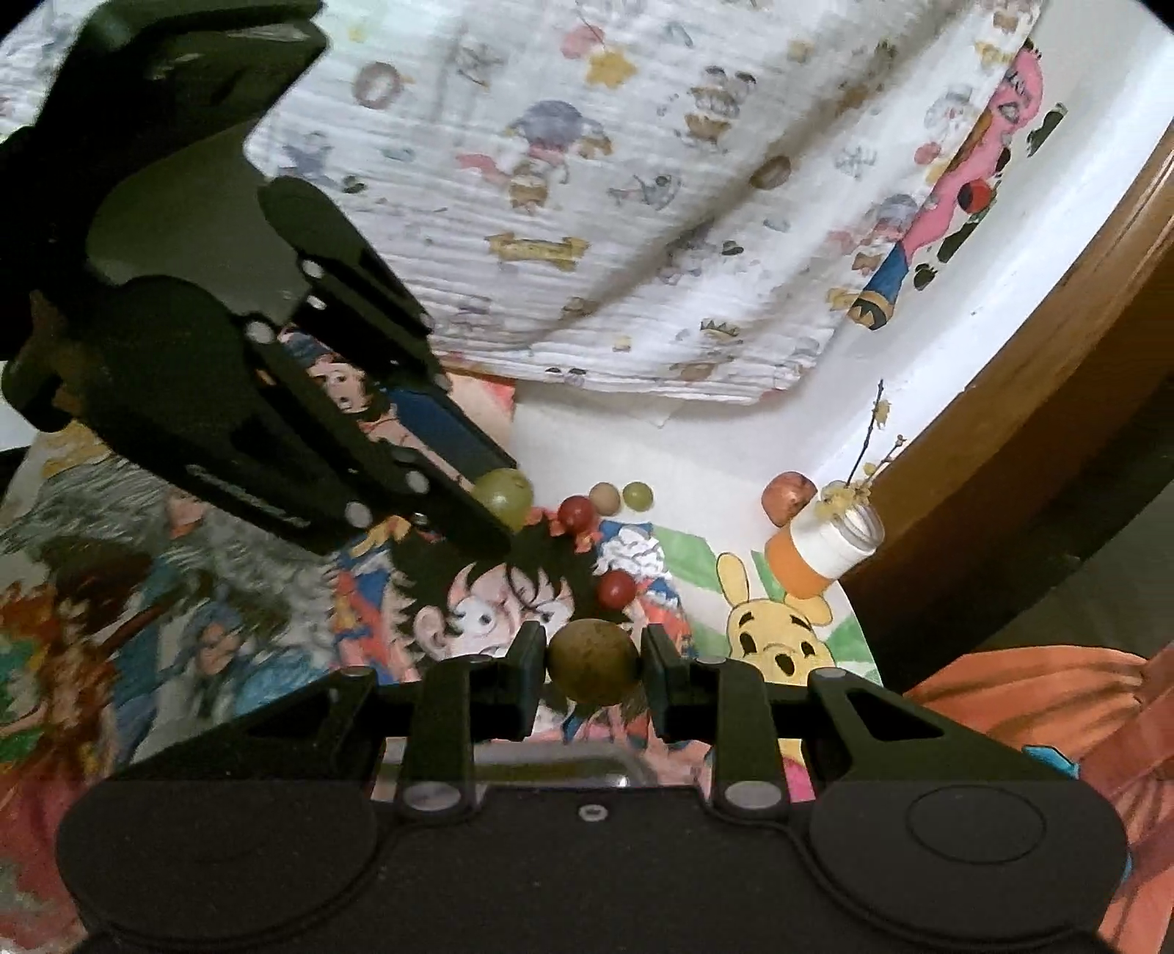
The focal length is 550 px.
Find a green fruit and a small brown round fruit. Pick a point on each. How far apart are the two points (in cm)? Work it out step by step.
Green fruit: at (503, 492), depth ~ 20.1 cm
Small brown round fruit: at (593, 660), depth ~ 14.0 cm
Difference across the image ~ 5.6 cm
Depth difference = 20.1 - 14.0 = 6.1 cm
Distance = sqrt(difference across the image**2 + depth difference**2) = sqrt(5.6**2 + 6.1**2) = 8.3 cm
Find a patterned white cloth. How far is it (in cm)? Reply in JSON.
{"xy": [658, 197], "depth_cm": 34.4}
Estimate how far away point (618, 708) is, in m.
0.354
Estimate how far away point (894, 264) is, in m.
0.424
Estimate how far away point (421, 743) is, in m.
0.068
